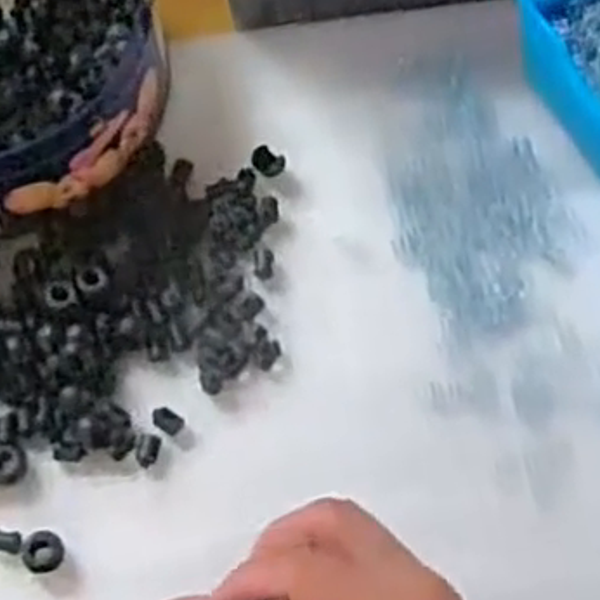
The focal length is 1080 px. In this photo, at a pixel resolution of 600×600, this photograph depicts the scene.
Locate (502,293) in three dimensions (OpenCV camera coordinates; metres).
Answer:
(0.097, -0.003, 0.519)

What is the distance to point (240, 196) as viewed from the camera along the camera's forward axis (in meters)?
0.54

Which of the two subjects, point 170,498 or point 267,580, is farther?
point 170,498

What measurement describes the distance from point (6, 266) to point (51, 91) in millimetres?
88

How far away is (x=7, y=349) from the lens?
19.68 inches

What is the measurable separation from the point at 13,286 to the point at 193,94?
0.14 meters

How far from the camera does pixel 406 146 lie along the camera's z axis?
55.7 centimetres

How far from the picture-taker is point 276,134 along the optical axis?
0.56 m

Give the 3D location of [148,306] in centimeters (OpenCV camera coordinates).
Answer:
(-7.2, 0.3, 51.0)

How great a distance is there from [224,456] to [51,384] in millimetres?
86

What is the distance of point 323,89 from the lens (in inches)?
22.59

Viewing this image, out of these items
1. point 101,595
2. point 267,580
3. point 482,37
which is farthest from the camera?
point 482,37

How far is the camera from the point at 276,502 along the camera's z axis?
1.610ft

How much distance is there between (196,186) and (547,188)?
0.18 meters

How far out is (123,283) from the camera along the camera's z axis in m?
0.51

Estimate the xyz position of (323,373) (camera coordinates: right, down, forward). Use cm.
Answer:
(1.1, 3.4, 50.8)

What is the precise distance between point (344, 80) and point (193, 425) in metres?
0.21

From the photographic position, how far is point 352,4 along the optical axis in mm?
571

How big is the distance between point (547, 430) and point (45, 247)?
255mm

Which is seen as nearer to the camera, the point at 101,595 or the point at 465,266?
the point at 101,595

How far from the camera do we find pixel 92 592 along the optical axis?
1.540ft

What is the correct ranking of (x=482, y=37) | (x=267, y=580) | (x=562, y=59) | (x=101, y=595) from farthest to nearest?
(x=482, y=37) > (x=562, y=59) > (x=101, y=595) > (x=267, y=580)

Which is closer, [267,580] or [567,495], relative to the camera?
[267,580]
